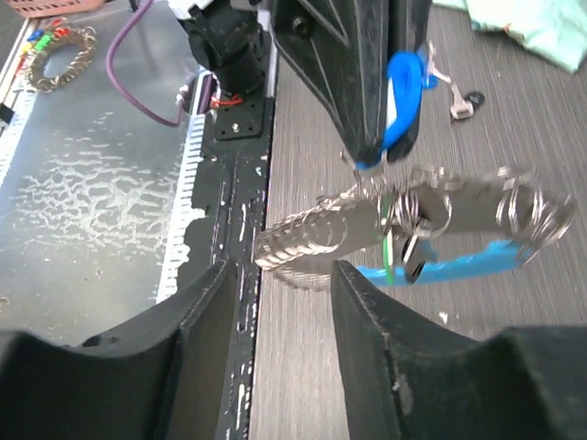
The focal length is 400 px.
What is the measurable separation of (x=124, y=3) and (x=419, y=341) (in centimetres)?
90.4

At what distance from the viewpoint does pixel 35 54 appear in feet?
2.520

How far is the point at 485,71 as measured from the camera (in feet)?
1.620

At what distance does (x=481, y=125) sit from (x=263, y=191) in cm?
27.0

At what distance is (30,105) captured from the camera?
0.710 m

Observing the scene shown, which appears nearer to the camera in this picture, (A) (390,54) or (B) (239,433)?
(A) (390,54)

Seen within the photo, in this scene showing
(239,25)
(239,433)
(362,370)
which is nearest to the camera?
(362,370)

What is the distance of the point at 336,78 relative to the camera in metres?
0.140

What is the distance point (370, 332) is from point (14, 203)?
0.700 meters

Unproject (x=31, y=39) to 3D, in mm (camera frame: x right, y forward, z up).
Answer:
(-534, 798, 370)

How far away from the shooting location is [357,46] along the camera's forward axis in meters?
0.119

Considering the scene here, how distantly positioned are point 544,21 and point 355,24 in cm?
47.5

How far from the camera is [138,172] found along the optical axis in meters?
0.570

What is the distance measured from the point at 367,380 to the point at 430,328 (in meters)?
0.017

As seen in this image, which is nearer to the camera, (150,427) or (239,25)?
(150,427)

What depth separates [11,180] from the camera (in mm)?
637

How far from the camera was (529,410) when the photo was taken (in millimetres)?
32

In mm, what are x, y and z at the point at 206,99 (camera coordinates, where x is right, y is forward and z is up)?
(-132, 599, 181)

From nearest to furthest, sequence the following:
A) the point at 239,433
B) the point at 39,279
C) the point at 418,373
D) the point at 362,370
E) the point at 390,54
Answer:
the point at 418,373, the point at 362,370, the point at 390,54, the point at 239,433, the point at 39,279

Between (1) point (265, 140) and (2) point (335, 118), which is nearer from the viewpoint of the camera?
(2) point (335, 118)

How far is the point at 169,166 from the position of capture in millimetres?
559

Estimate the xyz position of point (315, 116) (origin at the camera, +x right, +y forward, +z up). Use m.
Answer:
(0.030, 0.534, 0.139)
